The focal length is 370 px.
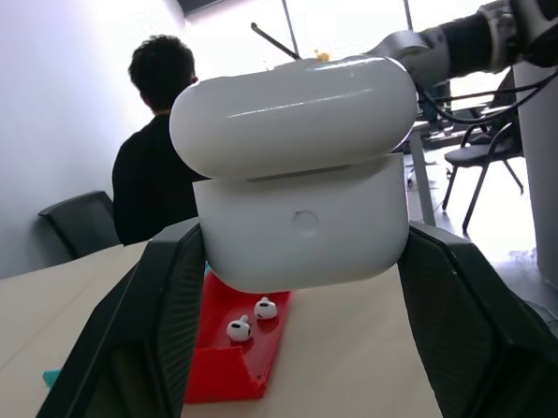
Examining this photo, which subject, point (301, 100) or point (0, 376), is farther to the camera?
point (0, 376)

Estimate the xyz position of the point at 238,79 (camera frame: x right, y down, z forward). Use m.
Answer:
(-0.009, -0.028, 0.079)

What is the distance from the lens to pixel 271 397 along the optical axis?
22.3 centimetres

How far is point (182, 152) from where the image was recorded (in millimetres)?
82

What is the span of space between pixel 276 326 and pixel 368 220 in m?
0.227

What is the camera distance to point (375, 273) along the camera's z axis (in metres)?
0.090

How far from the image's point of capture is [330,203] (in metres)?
0.086

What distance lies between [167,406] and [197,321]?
2.1 cm

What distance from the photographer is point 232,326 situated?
0.278 metres

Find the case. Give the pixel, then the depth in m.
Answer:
[301, 206], 0.086 m

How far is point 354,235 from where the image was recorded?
0.282 ft

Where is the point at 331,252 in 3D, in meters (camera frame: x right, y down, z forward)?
(0.012, 0.010, 0.087)

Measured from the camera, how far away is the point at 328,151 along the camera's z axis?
78mm

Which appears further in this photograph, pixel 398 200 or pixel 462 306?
pixel 398 200

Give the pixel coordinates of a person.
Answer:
[160,167]

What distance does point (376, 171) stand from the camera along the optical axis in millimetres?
84

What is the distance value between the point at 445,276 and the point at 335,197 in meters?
0.028

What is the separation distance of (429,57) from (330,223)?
1.024 ft

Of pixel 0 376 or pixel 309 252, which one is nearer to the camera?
pixel 309 252
